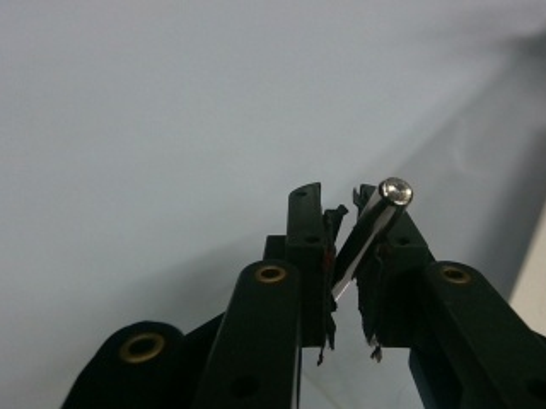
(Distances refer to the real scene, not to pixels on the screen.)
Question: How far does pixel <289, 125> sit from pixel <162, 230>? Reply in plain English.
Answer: Looks like 3.7 inches.

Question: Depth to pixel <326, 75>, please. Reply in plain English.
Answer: 9.5 inches from the camera.

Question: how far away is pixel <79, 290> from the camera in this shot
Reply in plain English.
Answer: Somewhere near 5.8 inches.

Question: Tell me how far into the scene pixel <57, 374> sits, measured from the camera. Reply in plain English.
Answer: It's 5.1 inches away.

